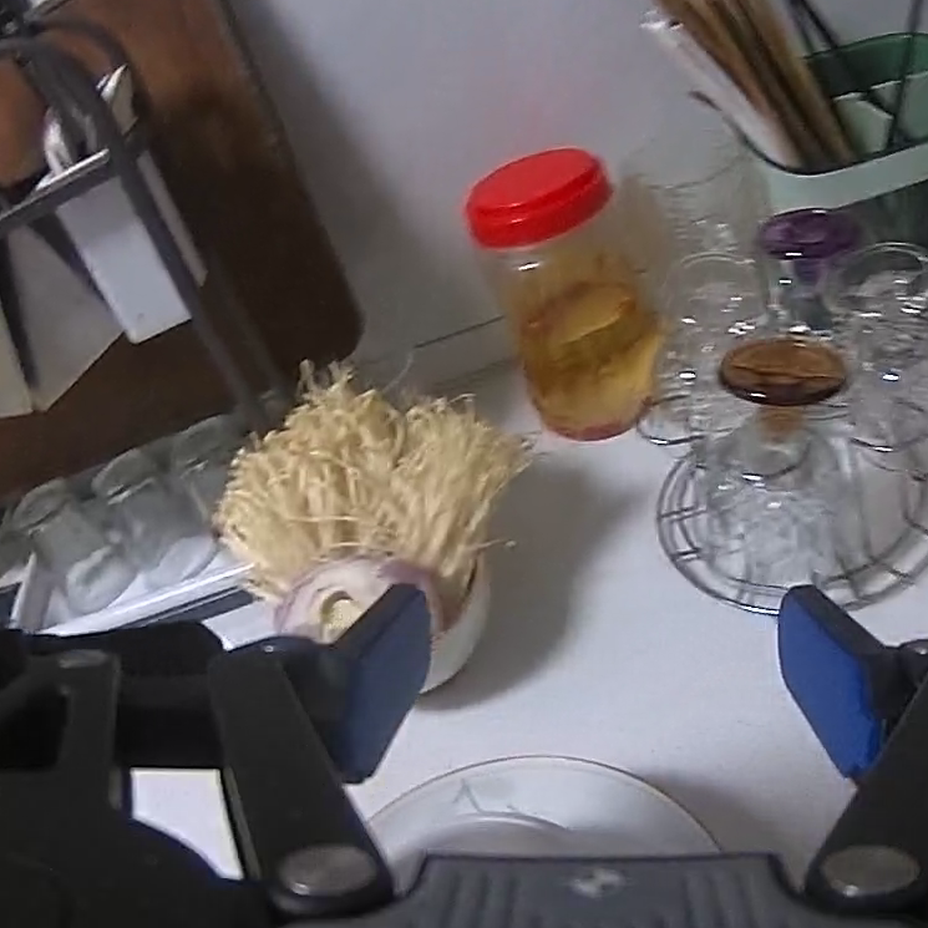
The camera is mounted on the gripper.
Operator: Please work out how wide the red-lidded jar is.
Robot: Probably around 8.7 cm.
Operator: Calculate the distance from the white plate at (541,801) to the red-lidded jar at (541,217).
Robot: Looks like 32.4 cm.
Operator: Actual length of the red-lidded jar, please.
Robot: I'd guess 18.9 cm.
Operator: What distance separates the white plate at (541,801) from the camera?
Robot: Maybe 35.8 cm.
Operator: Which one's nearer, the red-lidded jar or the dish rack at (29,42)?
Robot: The nearer one is the dish rack.
